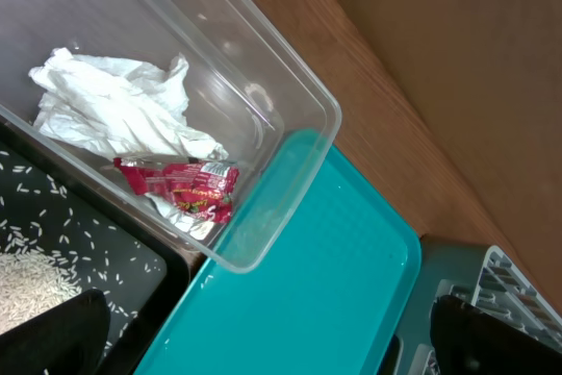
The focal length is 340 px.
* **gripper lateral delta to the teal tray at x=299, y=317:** Right: 0.033 metres
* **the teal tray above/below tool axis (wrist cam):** Down: 0.252 metres
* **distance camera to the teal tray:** 0.415 metres
